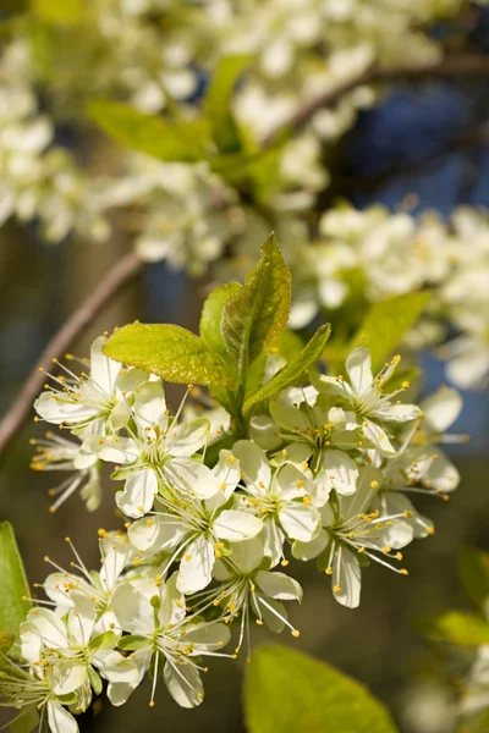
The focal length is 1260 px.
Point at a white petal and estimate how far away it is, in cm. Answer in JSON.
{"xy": [61, 409], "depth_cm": 19.9}
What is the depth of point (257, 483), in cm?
18.5
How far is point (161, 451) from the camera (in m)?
0.186
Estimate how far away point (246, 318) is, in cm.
18.8
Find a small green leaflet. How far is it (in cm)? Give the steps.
Pixel: (258, 308)
Edges: (238, 373), (274, 235)
Span in the image = √((274 − 238)² + (373 − 235)²) = 143 px
Real span ≈ 2.1 cm
Distance from the camera = focal length × real span / span in the image = 1260 × 2.1 / 143 = 18.5 cm
